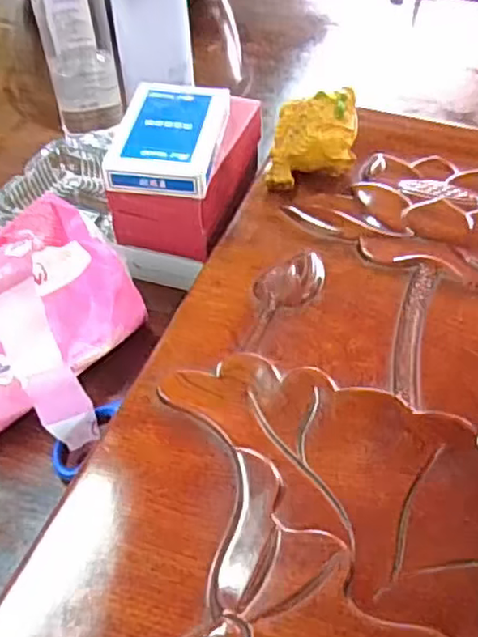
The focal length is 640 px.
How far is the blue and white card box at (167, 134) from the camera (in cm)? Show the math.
Edges: (108, 147), (220, 147)
Physical size ≈ 7.4 cm
Size in the image = 220 - 108 = 112 px
Depth = focal length · physical size / size in the image = 640 · 7.4 / 112 = 42.3 cm
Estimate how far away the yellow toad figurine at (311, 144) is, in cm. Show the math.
Edges: (290, 101), (290, 188)
Physical size ≈ 6.2 cm
Size in the image = 188 - 101 = 87 px
Depth = focal length · physical size / size in the image = 640 · 6.2 / 87 = 45.6 cm
